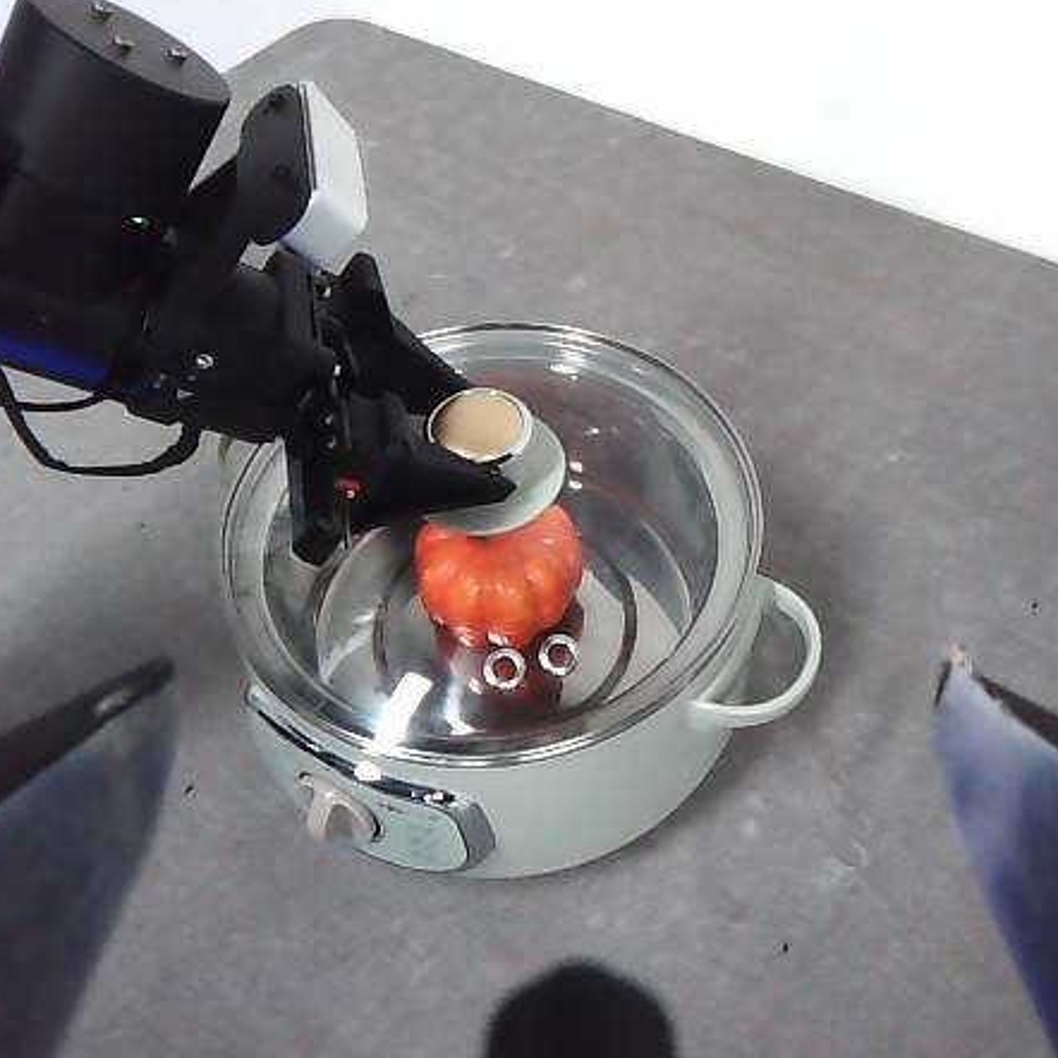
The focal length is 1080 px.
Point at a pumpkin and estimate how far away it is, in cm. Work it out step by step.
Location: (491, 590)
Opposite edges: (420, 591), (582, 569)
Size in the image = sqrt((582 - 420)**2 + (591 - 569)**2) = 163 px
Actual size ~ 7.7 cm
Depth = focal length * actual size / size in the image = 1080 * 7.7 / 163 = 51.0 cm
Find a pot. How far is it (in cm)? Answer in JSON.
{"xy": [424, 748], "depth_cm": 41.3}
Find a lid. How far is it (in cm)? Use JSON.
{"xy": [664, 501], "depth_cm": 54.5}
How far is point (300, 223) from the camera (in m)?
0.331
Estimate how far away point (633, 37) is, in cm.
86.4
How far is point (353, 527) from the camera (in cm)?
41.0
